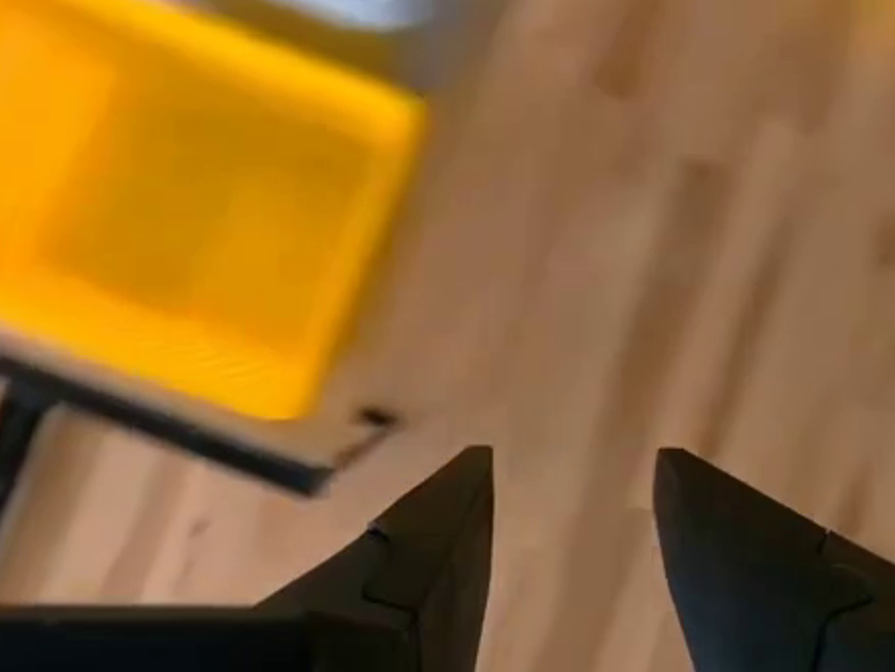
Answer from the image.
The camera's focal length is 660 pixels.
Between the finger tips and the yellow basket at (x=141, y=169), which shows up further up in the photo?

the yellow basket at (x=141, y=169)

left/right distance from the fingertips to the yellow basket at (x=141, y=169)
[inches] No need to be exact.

7in to the left

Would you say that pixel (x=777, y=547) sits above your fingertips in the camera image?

no

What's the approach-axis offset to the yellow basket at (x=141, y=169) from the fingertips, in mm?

181mm

